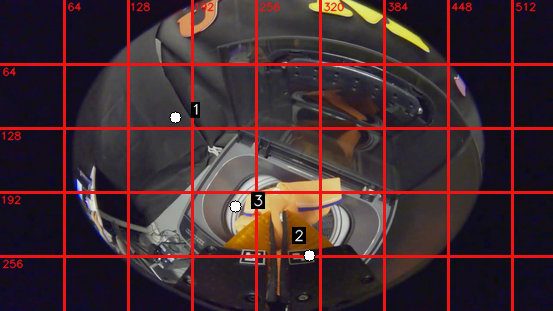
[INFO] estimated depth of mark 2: 6 cm.
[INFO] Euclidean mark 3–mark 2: 24 cm.
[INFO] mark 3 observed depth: 26 cm.
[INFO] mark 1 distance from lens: 60 cm.
